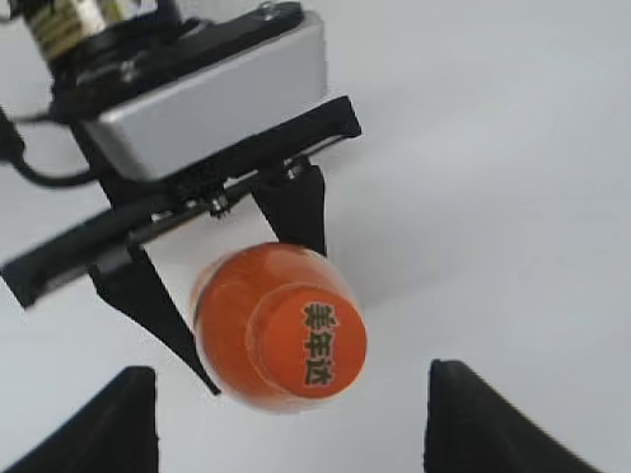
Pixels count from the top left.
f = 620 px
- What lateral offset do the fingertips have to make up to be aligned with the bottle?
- 0.003 m left.
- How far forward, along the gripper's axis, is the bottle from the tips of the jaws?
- 0.045 m.
